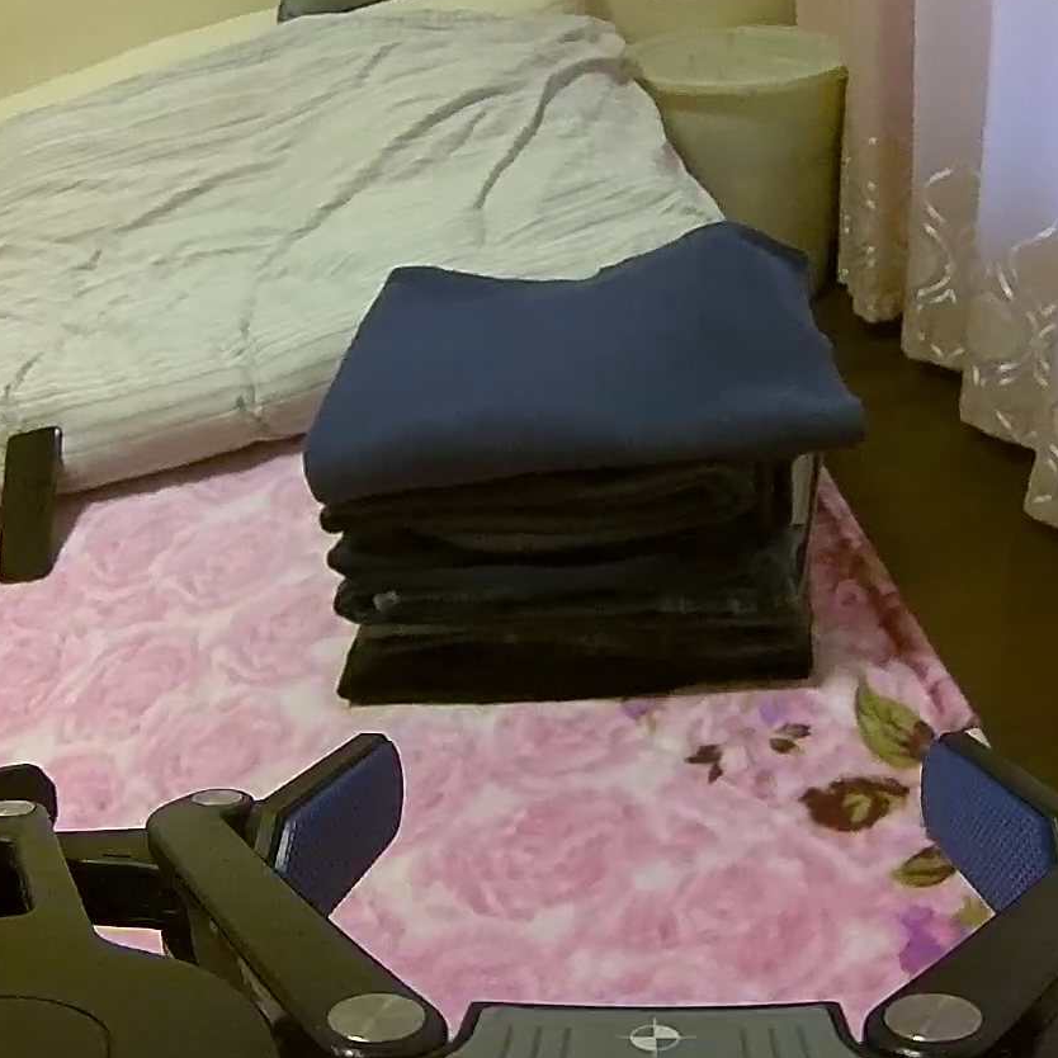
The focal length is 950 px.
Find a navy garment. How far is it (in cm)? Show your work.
Pixel: (688, 352)
Endpoints: (333, 385), (821, 334)
Apparent size = sqrt((821 - 333)^2 + (385 - 334)^2) = 491 px
Actual size ≈ 33.6 cm
Depth = focal length * actual size / apparent size = 950 * 33.6 / 491 = 65.0 cm
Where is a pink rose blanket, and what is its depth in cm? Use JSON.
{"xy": [702, 845], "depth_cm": 58.1}
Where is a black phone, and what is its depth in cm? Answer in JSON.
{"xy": [32, 461], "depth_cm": 84.3}
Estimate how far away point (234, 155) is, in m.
1.266
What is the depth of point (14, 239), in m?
1.182
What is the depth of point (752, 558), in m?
0.611
